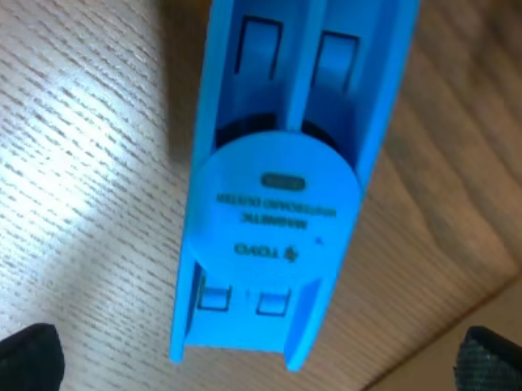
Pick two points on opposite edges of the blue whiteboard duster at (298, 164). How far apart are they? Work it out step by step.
True size ≈ 5.1 cm
Edge pixels: (194, 150), (369, 174)
Size in pixels = sqrt((369 - 194)^2 + (174 - 150)^2) = 177 px
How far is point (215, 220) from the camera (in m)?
0.126
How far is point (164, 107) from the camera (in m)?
0.135
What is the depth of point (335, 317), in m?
0.181
